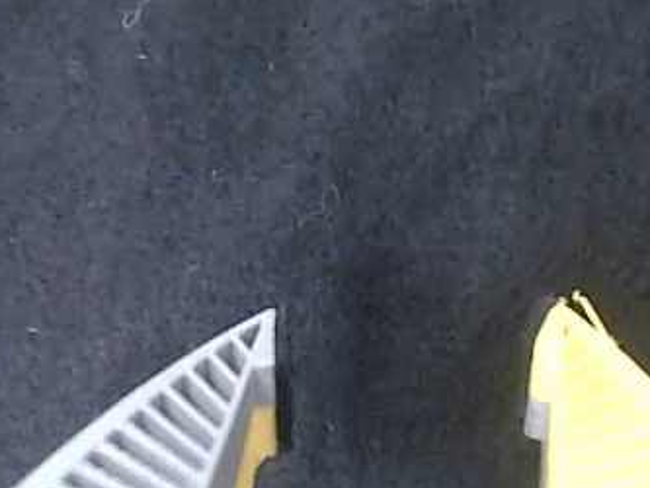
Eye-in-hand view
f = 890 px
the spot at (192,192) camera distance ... 14.3 cm
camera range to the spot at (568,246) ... 13.6 cm
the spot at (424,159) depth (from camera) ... 13.8 cm
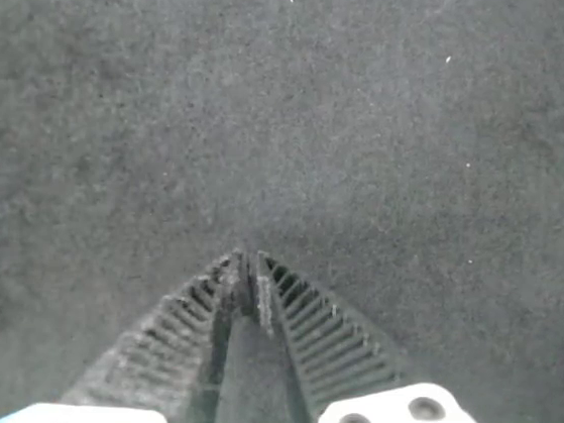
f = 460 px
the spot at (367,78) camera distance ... 12.9 cm
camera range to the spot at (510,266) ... 13.3 cm
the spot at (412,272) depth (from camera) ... 13.2 cm
